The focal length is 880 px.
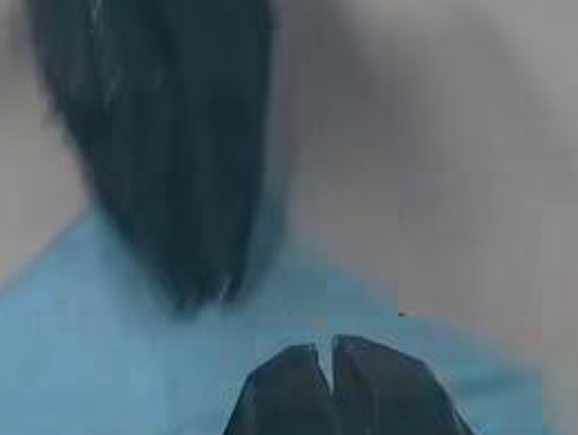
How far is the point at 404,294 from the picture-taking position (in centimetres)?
13.2

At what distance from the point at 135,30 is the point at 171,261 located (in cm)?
3.2

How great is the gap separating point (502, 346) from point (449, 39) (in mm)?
77

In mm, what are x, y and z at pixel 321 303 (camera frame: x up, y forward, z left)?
(-13, 129, -5)

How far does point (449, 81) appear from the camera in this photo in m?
0.171

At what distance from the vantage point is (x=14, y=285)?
0.127 metres

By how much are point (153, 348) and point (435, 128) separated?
0.229 ft

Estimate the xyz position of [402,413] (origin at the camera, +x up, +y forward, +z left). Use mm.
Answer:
(-17, 74, -10)

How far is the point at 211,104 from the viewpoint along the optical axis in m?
0.122

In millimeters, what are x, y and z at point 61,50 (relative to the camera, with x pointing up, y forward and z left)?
(23, 120, 31)

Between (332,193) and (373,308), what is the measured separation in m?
0.025

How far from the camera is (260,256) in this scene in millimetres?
135

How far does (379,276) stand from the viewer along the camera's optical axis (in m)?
0.134

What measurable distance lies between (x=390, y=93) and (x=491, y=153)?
23 millimetres

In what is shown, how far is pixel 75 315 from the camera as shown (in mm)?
123

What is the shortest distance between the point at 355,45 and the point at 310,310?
0.223 ft

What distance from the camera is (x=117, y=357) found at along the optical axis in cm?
11.8

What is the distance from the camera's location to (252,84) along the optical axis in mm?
124
